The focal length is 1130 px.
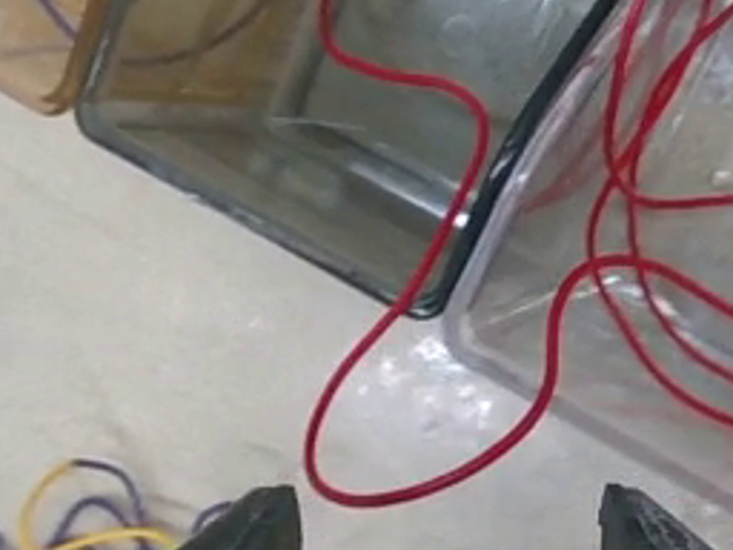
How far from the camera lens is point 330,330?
268mm

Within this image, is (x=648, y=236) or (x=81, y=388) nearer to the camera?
(x=648, y=236)

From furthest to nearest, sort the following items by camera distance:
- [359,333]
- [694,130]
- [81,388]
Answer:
1. [81,388]
2. [359,333]
3. [694,130]

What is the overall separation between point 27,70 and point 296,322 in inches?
3.78

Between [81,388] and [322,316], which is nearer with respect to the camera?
[322,316]

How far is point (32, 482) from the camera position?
30.8 centimetres

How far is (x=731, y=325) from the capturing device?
22.8 centimetres

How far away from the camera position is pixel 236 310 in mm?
278

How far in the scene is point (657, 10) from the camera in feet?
0.75

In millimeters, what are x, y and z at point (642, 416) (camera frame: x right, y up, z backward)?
(60, -31, -239)

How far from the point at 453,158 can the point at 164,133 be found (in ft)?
0.21

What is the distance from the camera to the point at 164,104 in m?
0.23

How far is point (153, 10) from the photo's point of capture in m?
0.22

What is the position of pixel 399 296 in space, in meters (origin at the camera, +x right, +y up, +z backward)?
(0.006, -0.004, -0.192)

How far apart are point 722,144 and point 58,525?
0.649ft

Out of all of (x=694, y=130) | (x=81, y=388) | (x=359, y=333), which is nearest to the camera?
(x=694, y=130)

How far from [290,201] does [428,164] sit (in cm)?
4.8

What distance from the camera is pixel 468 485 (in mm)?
256

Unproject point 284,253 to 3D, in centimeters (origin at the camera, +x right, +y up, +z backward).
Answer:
(-1.9, 0.5, -27.2)

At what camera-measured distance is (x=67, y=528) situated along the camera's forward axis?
0.30 m

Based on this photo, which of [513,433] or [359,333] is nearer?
[513,433]

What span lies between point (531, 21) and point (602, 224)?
46 mm
